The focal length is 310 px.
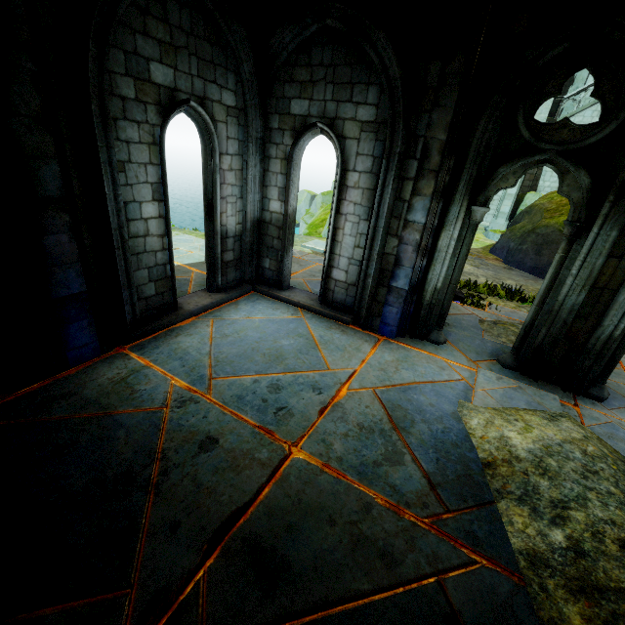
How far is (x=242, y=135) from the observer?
16.6ft

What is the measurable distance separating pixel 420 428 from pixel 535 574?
4.67 feet

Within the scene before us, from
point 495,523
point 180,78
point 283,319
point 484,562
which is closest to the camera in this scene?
point 484,562

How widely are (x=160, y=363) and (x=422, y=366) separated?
3599 millimetres

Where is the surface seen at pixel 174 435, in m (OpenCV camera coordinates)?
(-1.34, 1.19, 3.03)

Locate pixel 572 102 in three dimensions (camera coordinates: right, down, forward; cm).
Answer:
(1688, -1365, 2027)

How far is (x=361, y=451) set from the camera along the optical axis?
3.11 meters

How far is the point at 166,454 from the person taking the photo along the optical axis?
283 cm

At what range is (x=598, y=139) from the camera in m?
3.55

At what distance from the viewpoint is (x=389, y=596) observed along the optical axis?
2.09 meters

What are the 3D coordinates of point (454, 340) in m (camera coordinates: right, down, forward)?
(2.48, 0.48, 5.45)

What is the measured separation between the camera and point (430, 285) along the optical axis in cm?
490

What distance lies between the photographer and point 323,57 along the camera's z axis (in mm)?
4395

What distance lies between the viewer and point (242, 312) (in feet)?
18.0

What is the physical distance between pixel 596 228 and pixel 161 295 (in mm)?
5768

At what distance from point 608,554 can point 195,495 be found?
3111 millimetres

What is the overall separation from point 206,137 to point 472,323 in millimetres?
5678

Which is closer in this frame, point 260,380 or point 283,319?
point 260,380

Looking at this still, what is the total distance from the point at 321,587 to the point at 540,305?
14.3 ft

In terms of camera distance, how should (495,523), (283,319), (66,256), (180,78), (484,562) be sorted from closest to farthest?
(484,562), (495,523), (66,256), (180,78), (283,319)

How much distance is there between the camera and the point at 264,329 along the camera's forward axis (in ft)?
16.5

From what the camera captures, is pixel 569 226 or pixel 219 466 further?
pixel 569 226
